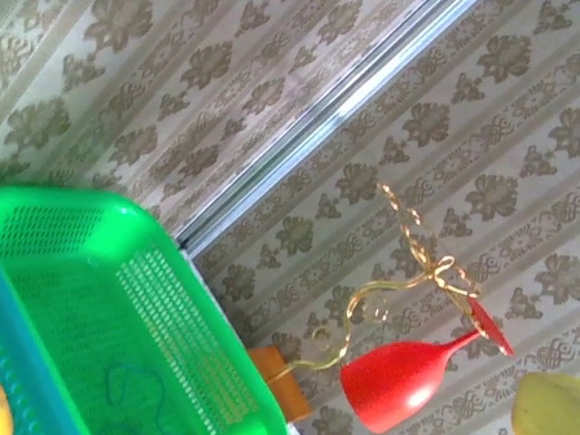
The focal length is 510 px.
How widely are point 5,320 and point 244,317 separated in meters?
0.535

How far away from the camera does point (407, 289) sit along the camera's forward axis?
76.5cm

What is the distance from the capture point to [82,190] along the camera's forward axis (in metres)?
0.567

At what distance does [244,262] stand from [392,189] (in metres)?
0.284

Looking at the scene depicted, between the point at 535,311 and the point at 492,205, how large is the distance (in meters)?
0.153

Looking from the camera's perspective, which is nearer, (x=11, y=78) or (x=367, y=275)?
(x=11, y=78)

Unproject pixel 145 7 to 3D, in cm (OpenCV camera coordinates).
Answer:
(-12.9, -18.8, 44.1)

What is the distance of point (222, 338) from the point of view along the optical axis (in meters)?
0.598

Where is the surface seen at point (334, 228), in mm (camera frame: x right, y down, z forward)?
(70, 18, 818)

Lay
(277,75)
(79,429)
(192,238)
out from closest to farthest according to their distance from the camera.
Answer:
(79,429), (277,75), (192,238)

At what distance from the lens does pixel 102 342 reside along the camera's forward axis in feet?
1.851

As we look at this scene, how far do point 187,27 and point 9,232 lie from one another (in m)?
0.276

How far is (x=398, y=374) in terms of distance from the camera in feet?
1.787

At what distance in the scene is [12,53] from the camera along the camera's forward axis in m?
0.394

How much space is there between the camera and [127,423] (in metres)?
0.518

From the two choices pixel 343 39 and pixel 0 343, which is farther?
pixel 343 39

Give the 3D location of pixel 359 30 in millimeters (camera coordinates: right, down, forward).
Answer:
(94, -256, 699)

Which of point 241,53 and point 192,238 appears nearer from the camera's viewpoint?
point 241,53

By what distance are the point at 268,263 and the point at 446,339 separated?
0.303 m

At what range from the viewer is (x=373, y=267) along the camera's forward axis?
0.791m

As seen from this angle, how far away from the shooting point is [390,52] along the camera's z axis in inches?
29.97

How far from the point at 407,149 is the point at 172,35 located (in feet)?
1.361

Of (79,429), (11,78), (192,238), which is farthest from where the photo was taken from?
(192,238)
